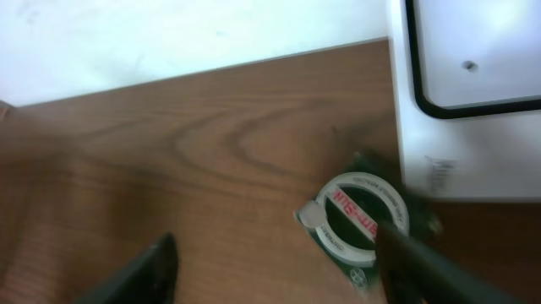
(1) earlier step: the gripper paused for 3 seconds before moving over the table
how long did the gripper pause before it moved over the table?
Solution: 3 seconds
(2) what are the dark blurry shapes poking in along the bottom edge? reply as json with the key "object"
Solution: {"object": "gripper fingers"}
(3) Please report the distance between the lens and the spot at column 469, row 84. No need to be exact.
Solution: ~13 centimeters
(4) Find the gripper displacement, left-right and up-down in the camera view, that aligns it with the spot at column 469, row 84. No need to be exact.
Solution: right by 10 centimeters, up by 5 centimeters
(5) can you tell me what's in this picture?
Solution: a brown wood-grain surface with a dark green squarish item that has a pale ring and a red label, next to a white object with a black rim, with blurry gripper fingers at the bottom.
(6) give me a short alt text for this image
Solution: a gripper over a wooden surface near a small green item and a white object with black edging.
